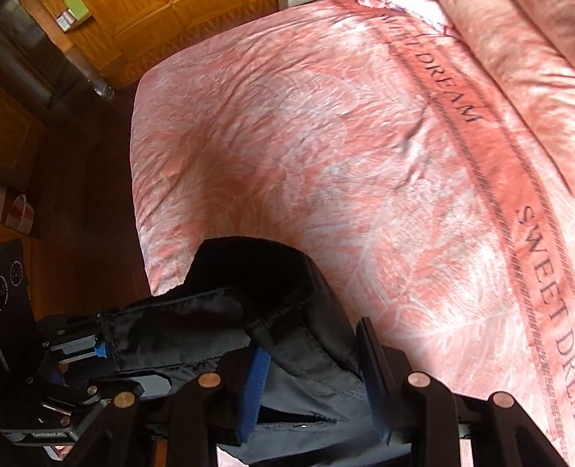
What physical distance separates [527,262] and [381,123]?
32.1 centimetres

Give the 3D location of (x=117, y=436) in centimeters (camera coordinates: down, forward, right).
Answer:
(4.9, 4.9, -4.5)

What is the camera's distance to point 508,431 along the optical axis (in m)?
0.045

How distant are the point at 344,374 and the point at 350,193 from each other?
31.2cm

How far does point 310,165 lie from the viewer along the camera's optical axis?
1.421 ft

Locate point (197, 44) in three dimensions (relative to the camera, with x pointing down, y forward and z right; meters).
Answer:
(-0.559, 0.687, -0.276)

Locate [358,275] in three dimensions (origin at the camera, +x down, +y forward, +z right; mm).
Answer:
(54, 364, 93)

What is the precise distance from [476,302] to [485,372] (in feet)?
0.324

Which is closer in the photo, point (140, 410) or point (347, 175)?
point (140, 410)

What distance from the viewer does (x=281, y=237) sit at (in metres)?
0.403

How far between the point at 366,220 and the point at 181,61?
65.8 cm

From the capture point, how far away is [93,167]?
1419 mm

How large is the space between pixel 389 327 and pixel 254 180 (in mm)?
291

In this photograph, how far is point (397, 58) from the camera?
1.577 ft

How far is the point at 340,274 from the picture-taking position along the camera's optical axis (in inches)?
14.54

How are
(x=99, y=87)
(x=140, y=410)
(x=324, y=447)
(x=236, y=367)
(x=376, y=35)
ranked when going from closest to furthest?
(x=140, y=410)
(x=236, y=367)
(x=324, y=447)
(x=376, y=35)
(x=99, y=87)

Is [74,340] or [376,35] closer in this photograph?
[74,340]

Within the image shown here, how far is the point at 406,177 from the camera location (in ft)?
1.298

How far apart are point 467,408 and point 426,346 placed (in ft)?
0.960

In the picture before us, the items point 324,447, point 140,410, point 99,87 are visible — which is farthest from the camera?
point 99,87

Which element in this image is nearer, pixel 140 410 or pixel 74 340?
pixel 140 410

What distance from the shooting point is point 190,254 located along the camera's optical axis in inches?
16.83

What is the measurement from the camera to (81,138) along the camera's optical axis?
1.546 meters
